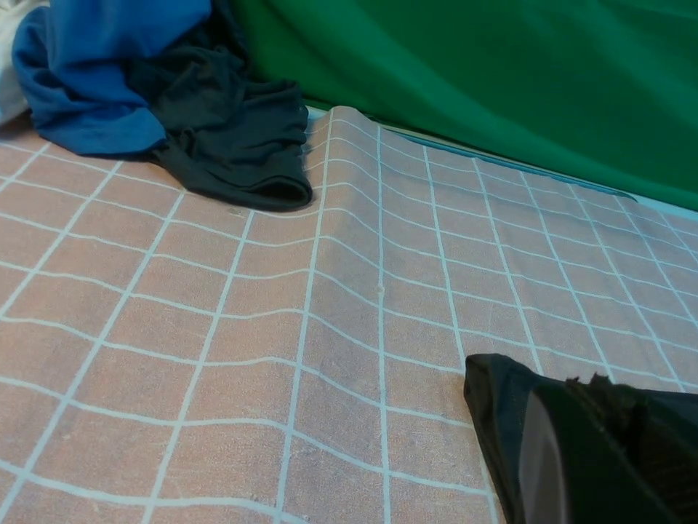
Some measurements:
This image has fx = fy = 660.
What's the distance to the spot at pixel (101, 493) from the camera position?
24.8cm
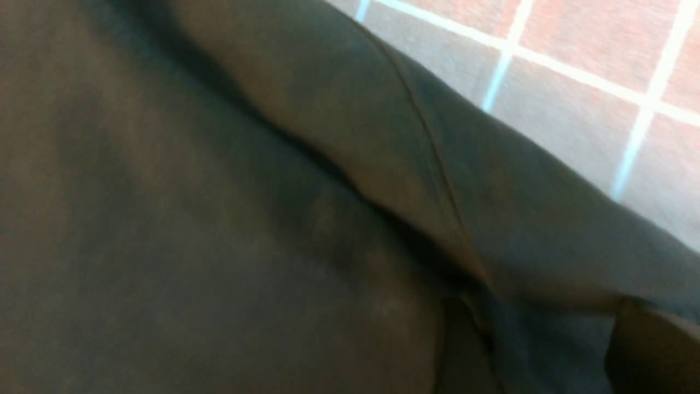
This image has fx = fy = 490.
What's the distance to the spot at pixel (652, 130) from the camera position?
14.4cm
